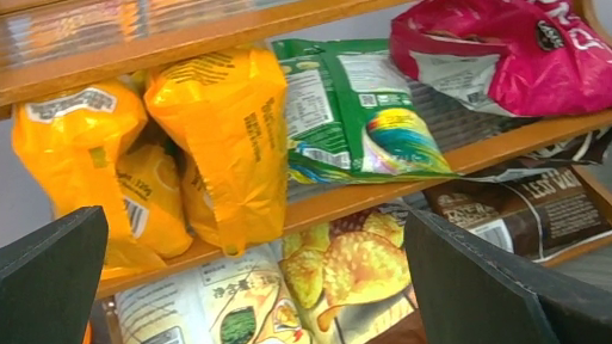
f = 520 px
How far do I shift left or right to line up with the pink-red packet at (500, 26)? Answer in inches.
Looks like 8.2 in to the right.
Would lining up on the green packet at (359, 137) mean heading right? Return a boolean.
True
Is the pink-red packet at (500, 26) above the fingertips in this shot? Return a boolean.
True.
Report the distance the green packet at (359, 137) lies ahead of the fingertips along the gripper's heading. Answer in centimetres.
16.9 cm ahead.
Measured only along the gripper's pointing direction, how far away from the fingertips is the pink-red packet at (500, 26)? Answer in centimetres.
28.6 cm forward.
